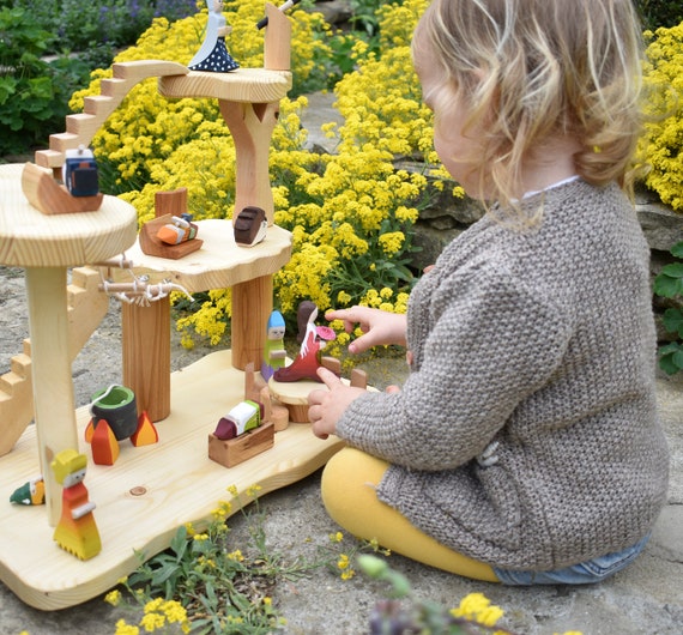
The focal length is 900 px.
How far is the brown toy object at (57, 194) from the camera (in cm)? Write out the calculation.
Edges: (22, 172), (99, 208)
Real span ≈ 14.8 cm
Span in pixels = √((99 - 22)² + (208 - 172)²) = 85 px
Depth = focal length · real span / span in pixels = 900 · 14.8 / 85 = 156.7 cm
